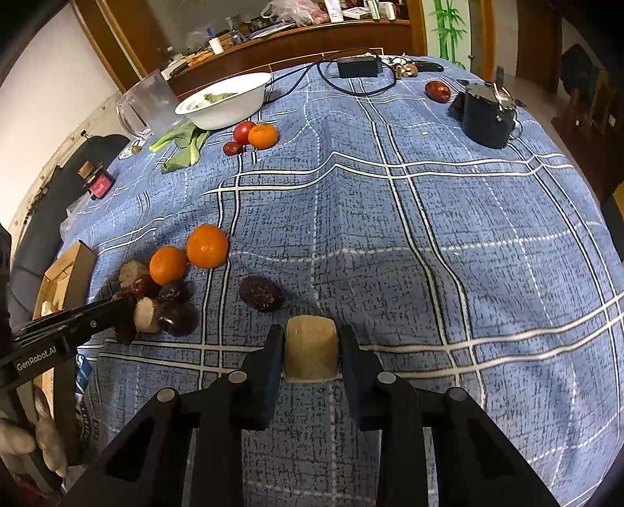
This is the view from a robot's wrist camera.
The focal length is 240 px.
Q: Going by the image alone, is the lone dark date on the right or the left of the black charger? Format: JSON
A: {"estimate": "left"}
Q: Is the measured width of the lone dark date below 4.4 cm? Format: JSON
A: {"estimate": true}
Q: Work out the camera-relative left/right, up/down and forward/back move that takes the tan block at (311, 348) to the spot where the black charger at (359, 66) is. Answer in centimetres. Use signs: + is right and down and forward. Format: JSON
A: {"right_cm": 8.4, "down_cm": -37.6, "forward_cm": 18.3}
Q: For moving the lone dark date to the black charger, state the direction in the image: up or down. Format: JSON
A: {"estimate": "up"}
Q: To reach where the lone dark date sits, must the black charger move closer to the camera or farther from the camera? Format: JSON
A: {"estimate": "closer"}
